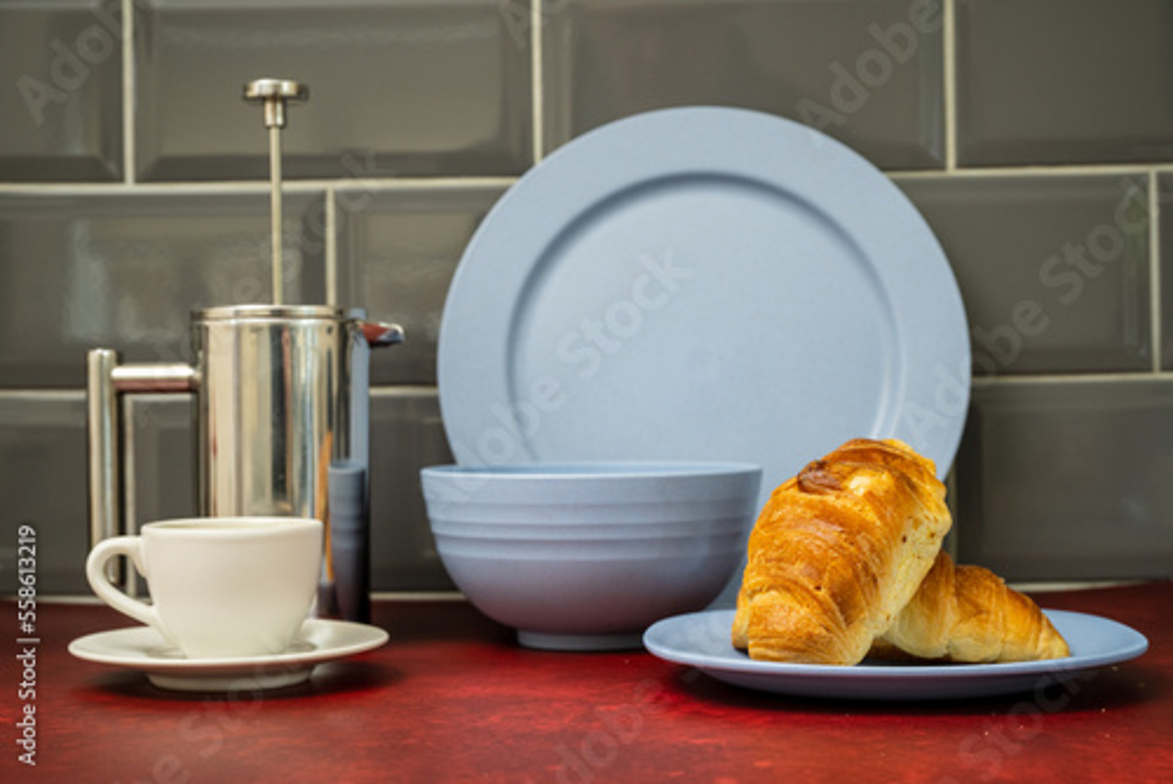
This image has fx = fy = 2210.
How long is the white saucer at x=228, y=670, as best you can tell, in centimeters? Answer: Around 12.4 centimeters, longest side.
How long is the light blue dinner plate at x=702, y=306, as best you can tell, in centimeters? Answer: Around 26.3 centimeters, longest side.
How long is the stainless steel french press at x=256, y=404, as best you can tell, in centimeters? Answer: Around 23.8 centimeters, longest side.
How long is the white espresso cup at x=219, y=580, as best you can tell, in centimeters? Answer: Around 9.0 centimeters, longest side.
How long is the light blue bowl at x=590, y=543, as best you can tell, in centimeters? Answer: Around 13.3 centimeters, longest side.
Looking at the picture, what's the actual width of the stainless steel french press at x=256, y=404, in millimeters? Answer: Somewhere near 124 millimeters.
